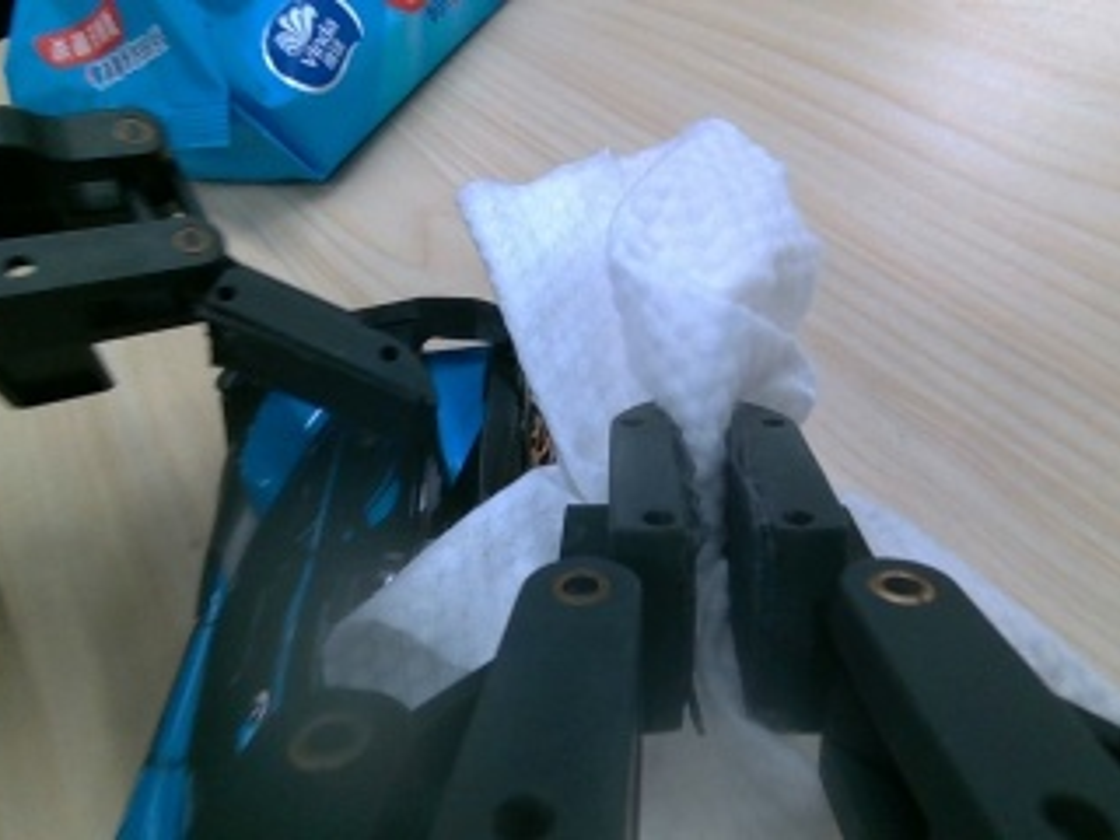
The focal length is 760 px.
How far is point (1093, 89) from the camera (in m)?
0.20
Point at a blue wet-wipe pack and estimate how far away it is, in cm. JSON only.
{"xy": [271, 78], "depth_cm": 23.2}
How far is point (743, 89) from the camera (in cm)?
23.7
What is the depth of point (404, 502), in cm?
13.7
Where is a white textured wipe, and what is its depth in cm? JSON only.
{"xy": [652, 253], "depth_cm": 9.0}
